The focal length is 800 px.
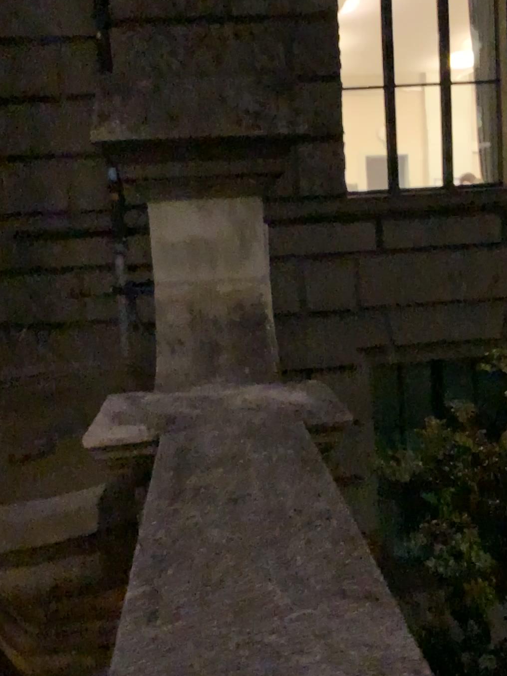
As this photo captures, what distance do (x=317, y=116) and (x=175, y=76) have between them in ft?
1.96

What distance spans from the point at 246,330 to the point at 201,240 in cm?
37

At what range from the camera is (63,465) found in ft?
7.95

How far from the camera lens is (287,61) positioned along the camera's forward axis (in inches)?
114

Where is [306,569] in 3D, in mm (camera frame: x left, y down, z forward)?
(-70, 307, 1065)

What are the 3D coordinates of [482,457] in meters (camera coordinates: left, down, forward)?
(-0.60, 0.31, 2.07)

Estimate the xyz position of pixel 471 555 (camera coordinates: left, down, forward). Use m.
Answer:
(-0.54, 0.53, 1.96)

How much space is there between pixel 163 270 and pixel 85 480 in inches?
31.8

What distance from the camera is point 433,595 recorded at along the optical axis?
2.57m

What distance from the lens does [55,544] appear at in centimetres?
228

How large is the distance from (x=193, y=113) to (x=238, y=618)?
212 cm

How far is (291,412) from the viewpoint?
1.92m

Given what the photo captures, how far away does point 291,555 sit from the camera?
3.65 ft

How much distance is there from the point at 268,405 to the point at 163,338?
0.83 metres

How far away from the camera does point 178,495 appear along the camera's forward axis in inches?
56.4

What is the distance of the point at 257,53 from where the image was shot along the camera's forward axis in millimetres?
3009

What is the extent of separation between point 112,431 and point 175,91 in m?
1.40

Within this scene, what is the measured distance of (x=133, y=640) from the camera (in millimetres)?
953
